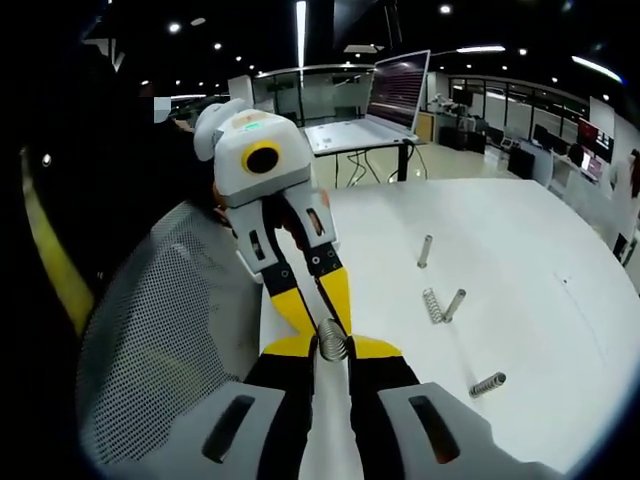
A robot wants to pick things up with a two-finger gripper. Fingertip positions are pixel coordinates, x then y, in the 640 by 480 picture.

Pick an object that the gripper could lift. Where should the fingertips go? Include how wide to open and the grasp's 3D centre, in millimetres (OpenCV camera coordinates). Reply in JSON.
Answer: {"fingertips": [[443, 300], [463, 313]], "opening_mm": 33, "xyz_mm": [157, 78, 225]}

